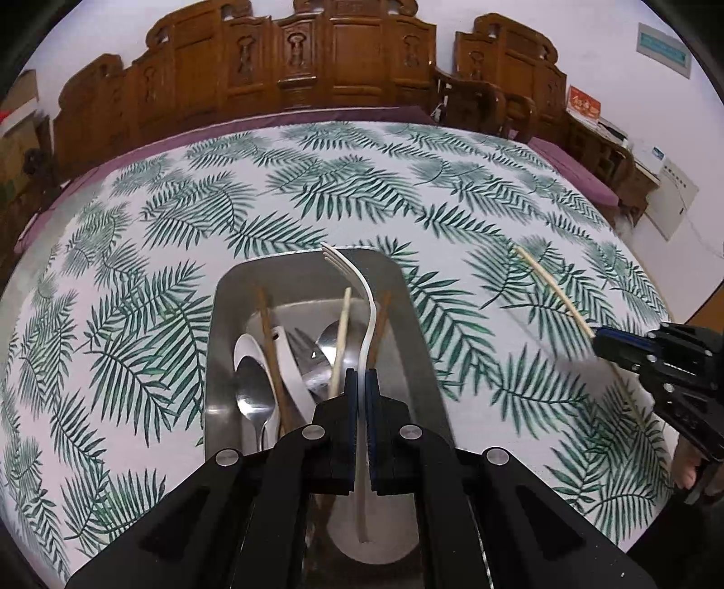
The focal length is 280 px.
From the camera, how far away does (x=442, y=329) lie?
8.62 inches

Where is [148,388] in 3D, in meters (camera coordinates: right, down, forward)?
(-0.173, 0.065, 0.170)

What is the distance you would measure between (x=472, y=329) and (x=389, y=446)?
0.552 feet

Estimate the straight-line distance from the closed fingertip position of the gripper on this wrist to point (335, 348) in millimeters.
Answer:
54

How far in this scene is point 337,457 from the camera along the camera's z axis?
73 millimetres

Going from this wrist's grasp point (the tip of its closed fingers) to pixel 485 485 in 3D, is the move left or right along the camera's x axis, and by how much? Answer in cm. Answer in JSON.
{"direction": "right", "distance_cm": 3.4}

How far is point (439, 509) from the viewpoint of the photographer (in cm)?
4.9

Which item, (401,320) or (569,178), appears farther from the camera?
(569,178)

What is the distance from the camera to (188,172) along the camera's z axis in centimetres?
37.4

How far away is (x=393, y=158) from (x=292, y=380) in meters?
0.381

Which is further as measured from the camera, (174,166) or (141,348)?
(174,166)

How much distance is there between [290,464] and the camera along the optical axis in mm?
65

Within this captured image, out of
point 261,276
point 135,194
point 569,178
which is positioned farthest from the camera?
point 569,178

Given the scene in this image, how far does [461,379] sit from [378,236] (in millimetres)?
163

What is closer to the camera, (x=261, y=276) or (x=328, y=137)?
(x=261, y=276)

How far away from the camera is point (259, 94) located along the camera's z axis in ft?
2.806

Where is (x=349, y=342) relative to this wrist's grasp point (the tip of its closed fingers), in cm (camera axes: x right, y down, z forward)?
(-0.8, -1.1, 6.1)

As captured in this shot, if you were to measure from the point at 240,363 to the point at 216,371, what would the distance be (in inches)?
0.99

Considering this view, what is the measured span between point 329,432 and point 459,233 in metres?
0.273

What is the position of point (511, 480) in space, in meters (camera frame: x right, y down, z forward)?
(0.039, 0.045, 0.055)

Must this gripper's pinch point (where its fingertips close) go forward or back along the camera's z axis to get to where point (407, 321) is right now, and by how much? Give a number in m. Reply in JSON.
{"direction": "forward", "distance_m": 0.045}

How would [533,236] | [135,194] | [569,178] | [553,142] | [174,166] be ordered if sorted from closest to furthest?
[533,236] → [135,194] → [174,166] → [569,178] → [553,142]

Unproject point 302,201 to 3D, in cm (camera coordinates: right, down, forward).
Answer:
(-7.1, -12.8, 31.4)

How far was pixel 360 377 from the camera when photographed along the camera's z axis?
121 millimetres

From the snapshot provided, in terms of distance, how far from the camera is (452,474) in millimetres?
60

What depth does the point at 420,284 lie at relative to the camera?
245mm

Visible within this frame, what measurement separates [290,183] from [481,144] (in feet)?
1.452
